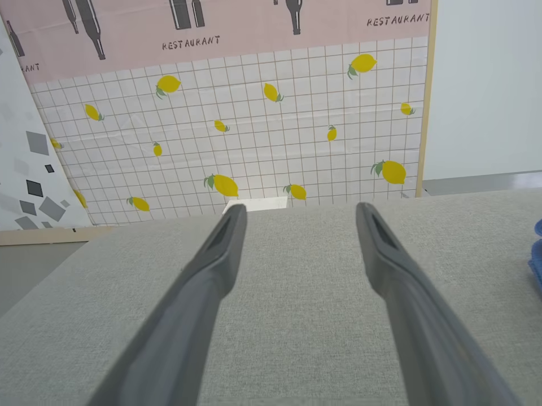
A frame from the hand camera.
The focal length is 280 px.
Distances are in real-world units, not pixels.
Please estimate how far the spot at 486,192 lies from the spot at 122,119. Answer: Roughly 1.017 m.
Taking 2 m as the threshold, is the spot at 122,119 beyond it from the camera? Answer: No.
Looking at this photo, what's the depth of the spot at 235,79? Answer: Roughly 0.834 m.
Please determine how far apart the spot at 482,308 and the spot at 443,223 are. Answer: Roughly 0.149 m.
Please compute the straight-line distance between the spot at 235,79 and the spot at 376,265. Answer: Roughly 0.853 m.
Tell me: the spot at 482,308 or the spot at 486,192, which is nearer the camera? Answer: The spot at 482,308.
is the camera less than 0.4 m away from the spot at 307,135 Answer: No.
